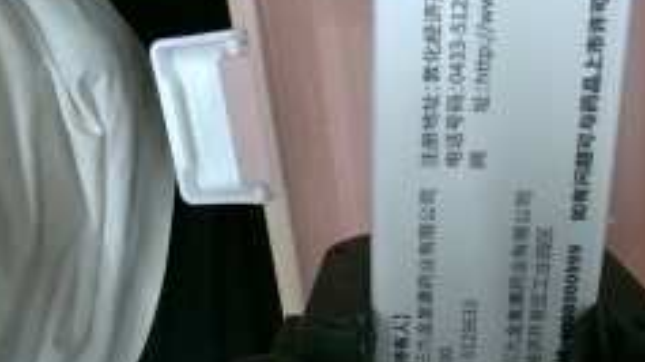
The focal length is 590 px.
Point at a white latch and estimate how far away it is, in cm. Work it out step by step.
Location: (205, 164)
Edges: (198, 37), (234, 202)
Span in pixels = √((234 - 198)² + (202 - 37)²) = 169 px
Real span ≈ 4.5 cm
Distance = focal length × real span / span in pixels = 590 × 4.5 / 169 = 15.7 cm
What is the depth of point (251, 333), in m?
0.385
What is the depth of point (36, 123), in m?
0.275
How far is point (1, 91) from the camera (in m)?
0.266
